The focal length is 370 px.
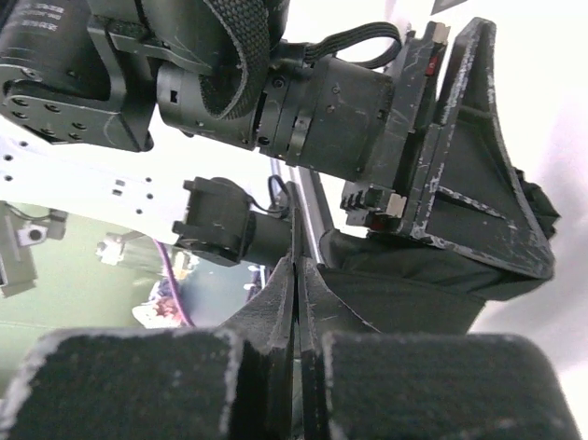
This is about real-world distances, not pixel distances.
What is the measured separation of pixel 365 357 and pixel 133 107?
0.541 feet

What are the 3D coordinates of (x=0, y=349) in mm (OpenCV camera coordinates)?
(-1366, 602, 1694)

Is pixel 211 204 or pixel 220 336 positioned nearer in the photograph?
pixel 220 336

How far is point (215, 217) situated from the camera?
40.5cm

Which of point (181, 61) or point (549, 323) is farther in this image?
point (549, 323)

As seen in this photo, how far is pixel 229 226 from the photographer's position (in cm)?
41.1

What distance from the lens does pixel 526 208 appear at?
16.6 centimetres

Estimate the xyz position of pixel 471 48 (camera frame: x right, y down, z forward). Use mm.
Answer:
(73, -70, 148)

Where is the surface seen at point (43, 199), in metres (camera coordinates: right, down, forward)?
(-0.239, -0.019, 0.348)

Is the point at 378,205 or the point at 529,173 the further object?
the point at 529,173

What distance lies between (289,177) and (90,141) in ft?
1.271

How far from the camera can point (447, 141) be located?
147 millimetres

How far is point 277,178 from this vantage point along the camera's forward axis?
56.9 cm

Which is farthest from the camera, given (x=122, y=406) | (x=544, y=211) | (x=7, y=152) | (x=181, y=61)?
(x=7, y=152)

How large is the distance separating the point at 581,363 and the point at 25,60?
28.6 centimetres

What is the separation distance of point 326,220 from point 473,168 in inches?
10.90

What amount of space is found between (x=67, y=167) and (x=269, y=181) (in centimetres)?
30.1

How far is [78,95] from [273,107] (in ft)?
0.269

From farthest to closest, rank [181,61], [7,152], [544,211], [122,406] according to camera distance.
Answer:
[7,152]
[544,211]
[181,61]
[122,406]

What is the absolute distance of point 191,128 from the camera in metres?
0.179

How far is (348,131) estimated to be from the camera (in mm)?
163

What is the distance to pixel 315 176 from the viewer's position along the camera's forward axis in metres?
0.494

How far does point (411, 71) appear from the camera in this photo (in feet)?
0.493
